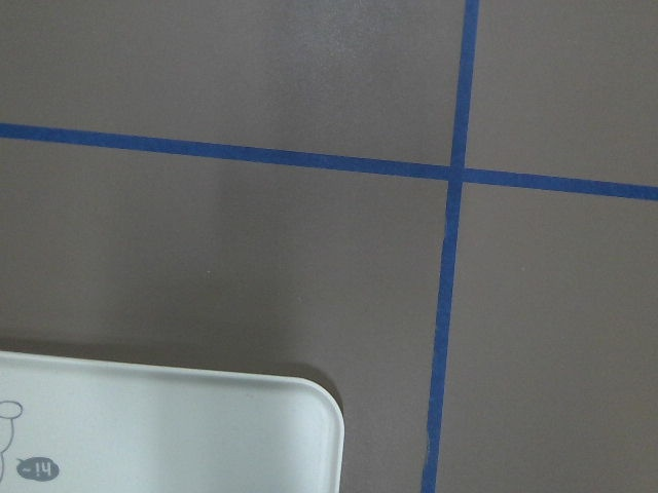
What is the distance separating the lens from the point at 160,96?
1.082 ft

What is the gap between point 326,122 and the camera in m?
0.33

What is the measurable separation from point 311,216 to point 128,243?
128mm

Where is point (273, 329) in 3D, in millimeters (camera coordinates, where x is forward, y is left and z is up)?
(330, 38, -59)

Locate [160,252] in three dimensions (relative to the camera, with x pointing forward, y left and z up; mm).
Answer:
(329, 117, -5)

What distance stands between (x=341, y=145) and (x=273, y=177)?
0.05 meters

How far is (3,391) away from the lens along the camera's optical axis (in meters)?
0.32

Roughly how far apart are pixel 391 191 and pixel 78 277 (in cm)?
22.5

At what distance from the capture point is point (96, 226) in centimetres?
32.8

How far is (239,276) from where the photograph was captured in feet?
1.08

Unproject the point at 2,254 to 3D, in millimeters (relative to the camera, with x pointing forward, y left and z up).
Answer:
(326, 225, -6)

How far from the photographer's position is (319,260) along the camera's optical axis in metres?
0.33

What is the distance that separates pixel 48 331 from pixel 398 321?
242mm

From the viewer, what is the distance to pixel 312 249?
1.087ft

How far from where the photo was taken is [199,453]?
0.33m

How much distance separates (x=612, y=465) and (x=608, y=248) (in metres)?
0.15

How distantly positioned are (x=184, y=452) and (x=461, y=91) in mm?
316

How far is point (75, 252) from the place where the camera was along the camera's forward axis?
327mm
